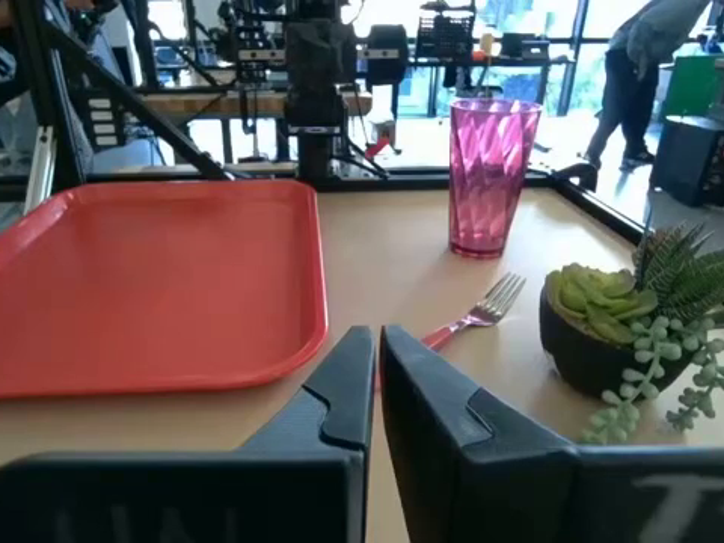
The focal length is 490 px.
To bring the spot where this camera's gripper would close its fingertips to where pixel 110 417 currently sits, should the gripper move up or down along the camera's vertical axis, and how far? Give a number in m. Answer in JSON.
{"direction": "down", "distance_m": 0.074}

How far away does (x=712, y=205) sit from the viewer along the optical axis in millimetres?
3645

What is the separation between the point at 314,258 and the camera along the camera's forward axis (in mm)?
476

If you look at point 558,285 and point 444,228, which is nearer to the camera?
point 558,285

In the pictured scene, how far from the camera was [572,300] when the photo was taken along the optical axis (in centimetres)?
32.9

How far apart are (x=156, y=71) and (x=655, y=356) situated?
215.4 cm

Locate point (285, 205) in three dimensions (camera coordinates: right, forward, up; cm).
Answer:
(-10.4, 66.5, 8.9)

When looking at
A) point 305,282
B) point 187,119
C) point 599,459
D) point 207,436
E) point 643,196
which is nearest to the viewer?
point 599,459

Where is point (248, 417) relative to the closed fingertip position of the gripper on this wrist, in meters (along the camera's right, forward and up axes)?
(-0.078, 0.202, -0.074)

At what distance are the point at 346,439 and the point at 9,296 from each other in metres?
0.495

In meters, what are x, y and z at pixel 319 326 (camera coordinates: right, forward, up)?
(-0.033, 0.376, -0.042)

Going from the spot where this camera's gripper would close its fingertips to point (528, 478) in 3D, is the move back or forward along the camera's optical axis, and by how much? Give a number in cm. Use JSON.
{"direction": "back", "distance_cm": 6.3}

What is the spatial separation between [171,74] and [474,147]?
2.070 metres

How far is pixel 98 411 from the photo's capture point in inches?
12.15

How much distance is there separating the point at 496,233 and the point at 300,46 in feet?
0.947

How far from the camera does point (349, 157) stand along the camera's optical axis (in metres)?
0.772

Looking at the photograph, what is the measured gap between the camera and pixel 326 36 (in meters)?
0.503

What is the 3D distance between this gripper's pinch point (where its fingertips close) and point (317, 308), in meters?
0.293

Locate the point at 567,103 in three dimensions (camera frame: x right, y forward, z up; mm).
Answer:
(2191, 5343, 1794)

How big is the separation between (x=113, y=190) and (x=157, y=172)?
0.139 metres

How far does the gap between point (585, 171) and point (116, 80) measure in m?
0.714

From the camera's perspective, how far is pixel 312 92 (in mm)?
669

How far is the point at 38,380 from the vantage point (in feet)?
1.106

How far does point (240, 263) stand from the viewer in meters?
0.507

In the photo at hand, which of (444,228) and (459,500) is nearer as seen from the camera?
(459,500)

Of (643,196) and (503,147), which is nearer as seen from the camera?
(503,147)

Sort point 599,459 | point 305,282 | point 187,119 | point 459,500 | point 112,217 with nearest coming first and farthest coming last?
point 599,459 → point 459,500 → point 305,282 → point 112,217 → point 187,119
